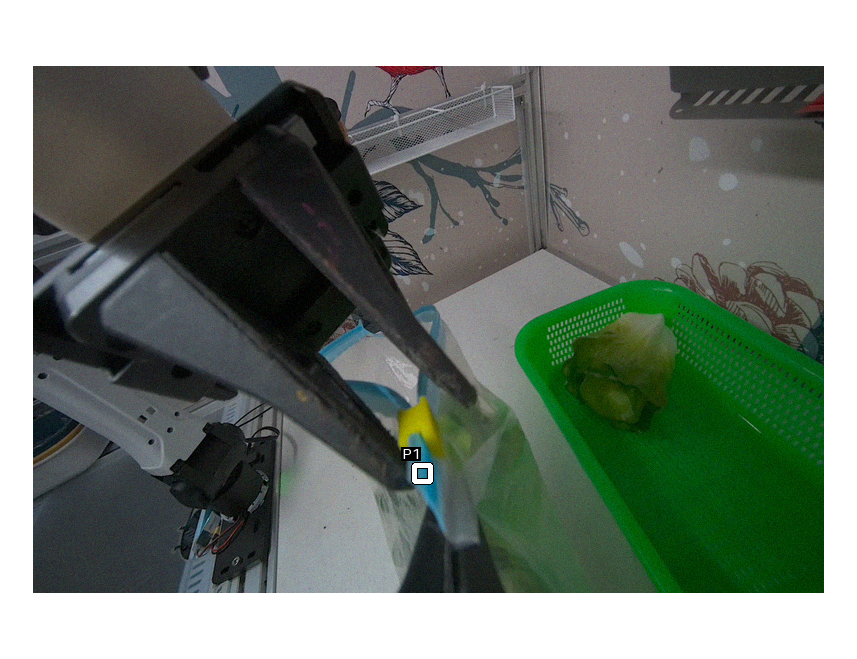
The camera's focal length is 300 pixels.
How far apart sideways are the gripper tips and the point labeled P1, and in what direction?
0.6 centimeters left

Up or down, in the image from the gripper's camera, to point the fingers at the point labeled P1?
Up

